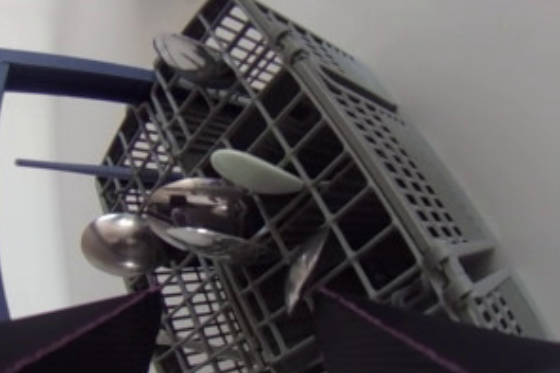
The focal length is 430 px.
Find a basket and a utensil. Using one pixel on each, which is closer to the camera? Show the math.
Basket: pixel (303, 112), depth ≈ 15.3 cm
Utensil: pixel (123, 248), depth ≈ 17.9 cm
Comparison: 15.3 < 17.9
Closer: basket
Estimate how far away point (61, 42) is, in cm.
67.6
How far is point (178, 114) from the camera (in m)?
0.20
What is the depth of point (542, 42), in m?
0.18
